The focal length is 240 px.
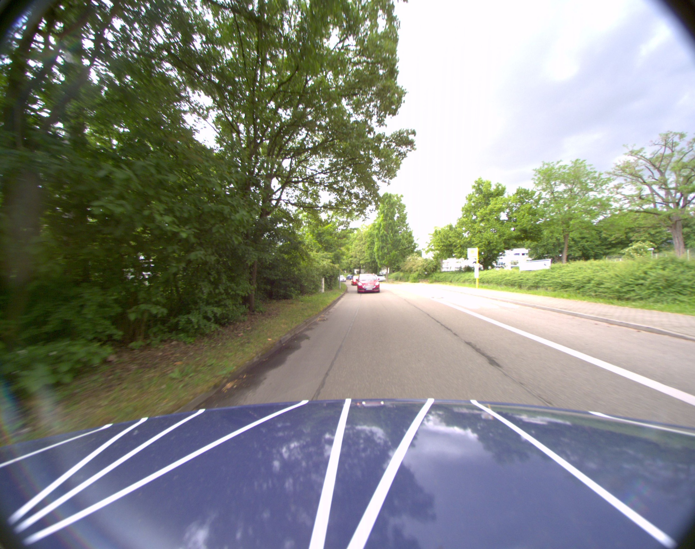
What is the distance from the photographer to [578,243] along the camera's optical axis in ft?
202

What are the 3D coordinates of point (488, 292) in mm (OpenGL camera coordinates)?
(9715, -1055, -16979)

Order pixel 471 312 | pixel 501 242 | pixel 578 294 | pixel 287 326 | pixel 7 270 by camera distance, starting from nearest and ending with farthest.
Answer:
pixel 7 270 < pixel 287 326 < pixel 471 312 < pixel 578 294 < pixel 501 242

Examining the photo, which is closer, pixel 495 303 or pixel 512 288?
pixel 495 303

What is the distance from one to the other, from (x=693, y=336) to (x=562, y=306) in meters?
4.70

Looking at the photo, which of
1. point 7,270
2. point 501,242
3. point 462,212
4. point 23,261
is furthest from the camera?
point 462,212

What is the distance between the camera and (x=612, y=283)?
33.6 feet

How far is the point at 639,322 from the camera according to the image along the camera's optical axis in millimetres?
6856

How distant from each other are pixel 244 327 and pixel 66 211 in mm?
4187

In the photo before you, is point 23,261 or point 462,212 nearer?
point 23,261

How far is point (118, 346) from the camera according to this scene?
4187mm

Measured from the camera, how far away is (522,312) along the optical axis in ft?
31.8

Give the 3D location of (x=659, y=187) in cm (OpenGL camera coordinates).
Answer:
(3179, 921, -2499)

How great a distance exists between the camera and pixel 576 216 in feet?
72.4

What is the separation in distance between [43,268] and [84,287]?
1826 mm

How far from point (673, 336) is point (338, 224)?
725 inches

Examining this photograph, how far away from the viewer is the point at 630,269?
989 cm

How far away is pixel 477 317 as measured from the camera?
28.8 feet

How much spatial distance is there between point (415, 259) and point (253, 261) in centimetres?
3679

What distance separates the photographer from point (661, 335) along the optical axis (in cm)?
558

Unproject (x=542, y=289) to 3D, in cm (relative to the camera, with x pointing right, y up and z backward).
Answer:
(1143, -73, -1441)

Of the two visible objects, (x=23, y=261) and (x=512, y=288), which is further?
(x=512, y=288)

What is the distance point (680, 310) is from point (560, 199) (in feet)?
76.4
